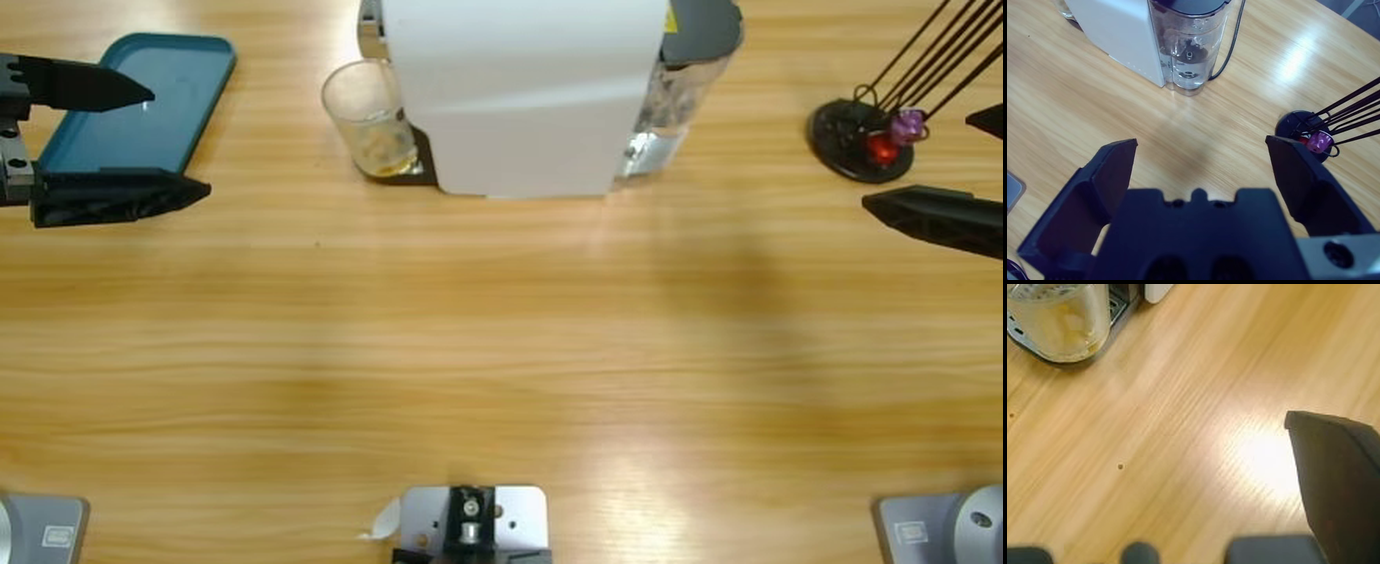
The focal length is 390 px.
Distance of the spot at <1198, 439> from the lens?
A: 4.4 centimetres B: 31.2 centimetres C: 8.4 centimetres D: 16.2 centimetres
Answer:
B
Compute the depth of the coffee at pixel <1064, 328> in camera coordinates.
A: 116.6 centimetres B: 25.4 centimetres C: 54.5 centimetres
Answer:
B
How far off is the spot at <1263, 496> from whoever took this picture?
A: 30.7 centimetres B: 47.3 centimetres
Answer:
A
What depth does the camera see the spot at <1102, 390> at?
A: 58.7 centimetres B: 31.4 centimetres C: 16.7 centimetres D: 110.0 centimetres
Answer:
B
